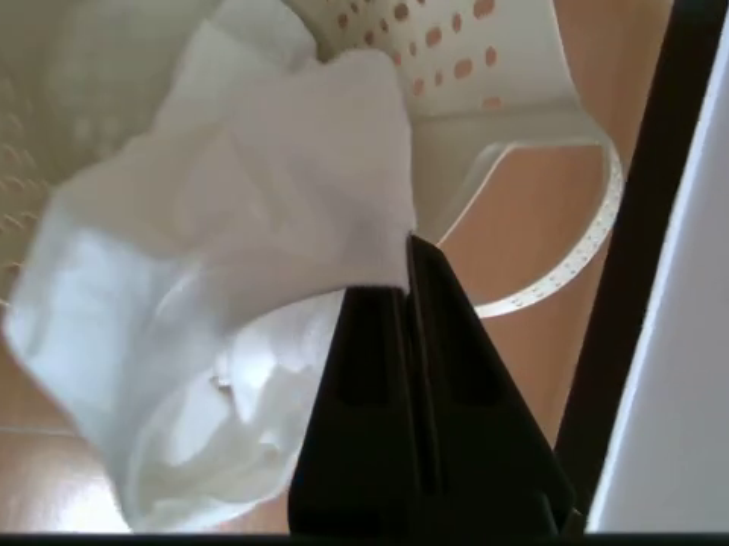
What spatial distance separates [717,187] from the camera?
0.58m

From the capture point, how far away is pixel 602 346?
66.9 cm

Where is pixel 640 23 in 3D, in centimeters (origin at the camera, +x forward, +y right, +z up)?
(64.3, 36.1, 32.7)

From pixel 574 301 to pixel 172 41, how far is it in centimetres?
56.7

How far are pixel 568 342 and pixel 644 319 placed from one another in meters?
0.10

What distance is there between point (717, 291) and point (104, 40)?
67.2 cm

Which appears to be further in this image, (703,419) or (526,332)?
(526,332)

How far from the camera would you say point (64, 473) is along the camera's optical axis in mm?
516

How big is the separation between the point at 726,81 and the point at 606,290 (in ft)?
0.95

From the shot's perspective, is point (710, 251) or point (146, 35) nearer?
point (146, 35)

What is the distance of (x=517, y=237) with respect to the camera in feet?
2.08

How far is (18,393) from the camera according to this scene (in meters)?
0.50

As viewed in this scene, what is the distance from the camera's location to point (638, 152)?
2.214 ft

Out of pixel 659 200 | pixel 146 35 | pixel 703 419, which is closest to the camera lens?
pixel 146 35

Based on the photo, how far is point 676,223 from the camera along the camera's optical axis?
612 millimetres

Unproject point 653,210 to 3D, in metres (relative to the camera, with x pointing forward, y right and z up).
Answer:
(0.640, 0.375, 0.082)

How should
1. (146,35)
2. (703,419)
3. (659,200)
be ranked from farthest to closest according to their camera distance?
(659,200) → (703,419) → (146,35)

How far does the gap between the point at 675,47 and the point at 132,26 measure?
0.66 meters

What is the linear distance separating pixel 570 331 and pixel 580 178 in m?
0.21

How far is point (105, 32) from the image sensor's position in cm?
42.3

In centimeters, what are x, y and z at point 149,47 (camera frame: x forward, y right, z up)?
(43.5, -19.1, 20.1)

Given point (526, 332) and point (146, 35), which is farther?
point (526, 332)

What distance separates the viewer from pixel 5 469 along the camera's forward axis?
49.9 centimetres
